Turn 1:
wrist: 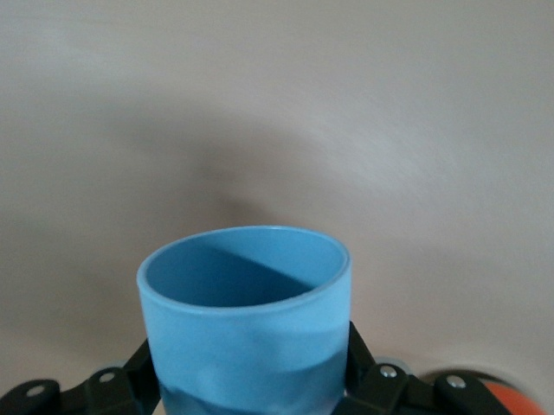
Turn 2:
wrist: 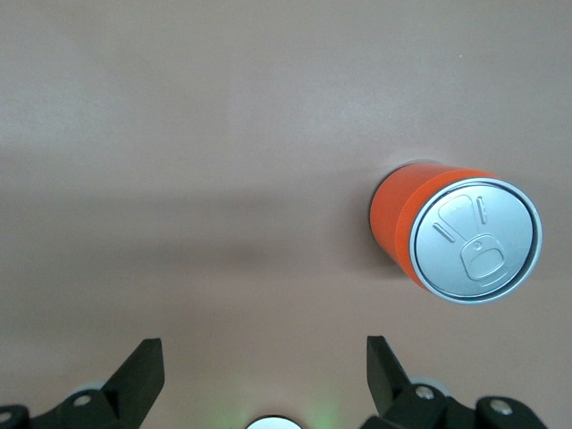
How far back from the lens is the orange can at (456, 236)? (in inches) I'd say 17 in.
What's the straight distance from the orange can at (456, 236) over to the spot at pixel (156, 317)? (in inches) Just about 22 in.
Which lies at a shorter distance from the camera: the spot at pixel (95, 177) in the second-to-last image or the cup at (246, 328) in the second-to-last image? That's the cup at (246, 328) in the second-to-last image.
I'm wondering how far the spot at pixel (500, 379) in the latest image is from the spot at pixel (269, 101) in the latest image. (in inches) Straight line: 28 in.
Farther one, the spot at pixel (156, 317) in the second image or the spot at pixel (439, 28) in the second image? The spot at pixel (156, 317) in the second image, by depth.
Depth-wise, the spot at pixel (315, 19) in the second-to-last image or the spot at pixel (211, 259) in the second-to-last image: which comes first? Closer: the spot at pixel (211, 259) in the second-to-last image
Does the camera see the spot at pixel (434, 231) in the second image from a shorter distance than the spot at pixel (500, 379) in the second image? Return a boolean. True
